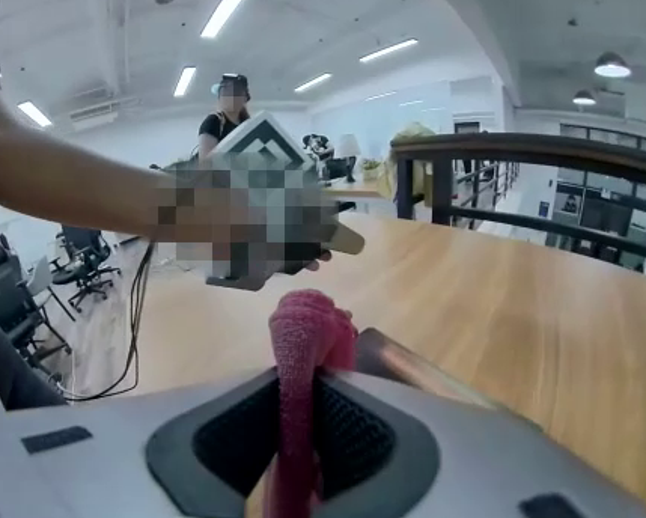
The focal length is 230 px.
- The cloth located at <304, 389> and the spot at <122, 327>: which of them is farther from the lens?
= spot at <122, 327>
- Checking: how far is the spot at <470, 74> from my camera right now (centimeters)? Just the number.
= 310.7
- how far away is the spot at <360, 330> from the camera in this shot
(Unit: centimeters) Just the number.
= 30.1
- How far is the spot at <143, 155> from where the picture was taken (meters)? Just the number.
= 3.642
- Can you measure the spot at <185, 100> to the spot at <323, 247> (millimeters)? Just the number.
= 5711
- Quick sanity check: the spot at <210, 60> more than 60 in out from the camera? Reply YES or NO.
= YES
